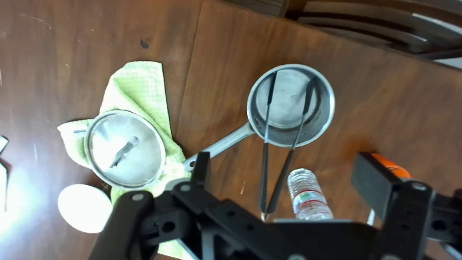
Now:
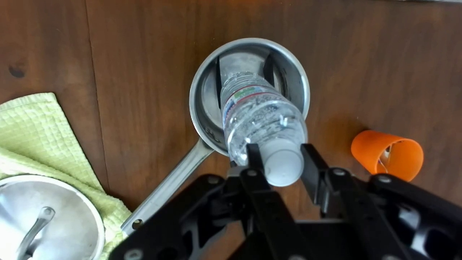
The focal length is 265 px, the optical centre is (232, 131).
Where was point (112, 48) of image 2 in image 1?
[207, 44]
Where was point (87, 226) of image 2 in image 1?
[155, 157]
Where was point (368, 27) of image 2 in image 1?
[399, 75]
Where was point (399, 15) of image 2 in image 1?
[428, 72]
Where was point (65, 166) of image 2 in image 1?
[153, 113]
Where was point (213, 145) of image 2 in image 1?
[255, 129]
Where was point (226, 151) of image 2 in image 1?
[263, 136]
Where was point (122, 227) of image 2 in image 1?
[182, 163]
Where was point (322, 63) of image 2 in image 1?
[354, 93]
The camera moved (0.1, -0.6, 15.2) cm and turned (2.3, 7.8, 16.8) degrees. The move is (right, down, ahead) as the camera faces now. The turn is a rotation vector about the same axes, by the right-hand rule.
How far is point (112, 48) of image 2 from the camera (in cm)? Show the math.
In image 1: (207, 44)
Lens distortion: small
Corrected for the turn = (207, 44) rotated by (-2.3, -7.8, -16.8) degrees = (148, 70)
Parallax in x = 148 − 112 = 36 px
Pixels from centre = 148 − 232 = -84 px
Depth = (focal length × move right − pixels from centre × move ahead) ÷ parallax = (265 × 0.1 − (-84) × 15.2) ÷ 36 = (26.5 − (-1276.8)) ÷ 36 = 1303.3 ÷ 36 = 36.2 cm
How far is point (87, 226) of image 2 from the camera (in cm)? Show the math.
In image 1: (155, 157)
Lens distortion: small
Corrected for the turn = (155, 157) rotated by (-2.3, -7.8, -16.8) degrees = (127, 197)
Parallax in x = 127 − 87 = 40 px
Pixels from centre = 127 − 232 = -105 px
Depth = (focal length × move right − pixels from centre × move ahead) ÷ parallax = (265 × 0.1 − (-105) × 15.2) ÷ 40 = (26.5 − (-1596)) ÷ 40 = 1622.5 ÷ 40 = 40.6 cm
